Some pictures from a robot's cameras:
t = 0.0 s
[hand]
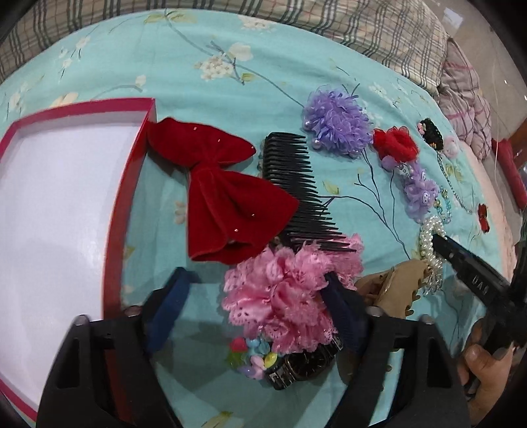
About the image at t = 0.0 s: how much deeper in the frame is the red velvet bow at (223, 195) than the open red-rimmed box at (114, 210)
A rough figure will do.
3 cm
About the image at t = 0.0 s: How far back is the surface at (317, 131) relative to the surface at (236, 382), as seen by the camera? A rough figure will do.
8 cm
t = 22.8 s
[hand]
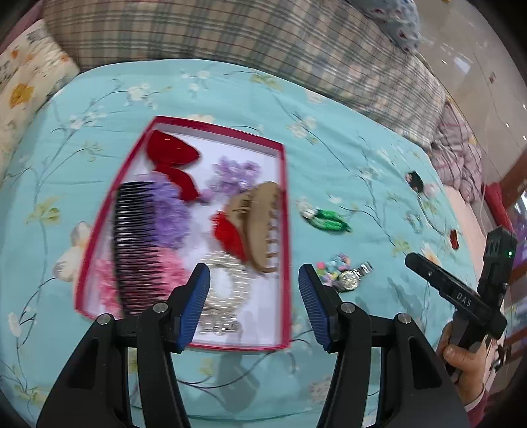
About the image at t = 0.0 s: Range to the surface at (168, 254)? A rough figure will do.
12 cm
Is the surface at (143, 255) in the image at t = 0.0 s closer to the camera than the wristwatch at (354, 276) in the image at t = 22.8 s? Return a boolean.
true
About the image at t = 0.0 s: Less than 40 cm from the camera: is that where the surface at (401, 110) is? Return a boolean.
true
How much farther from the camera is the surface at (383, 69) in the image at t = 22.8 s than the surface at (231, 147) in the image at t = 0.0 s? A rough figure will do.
24 cm
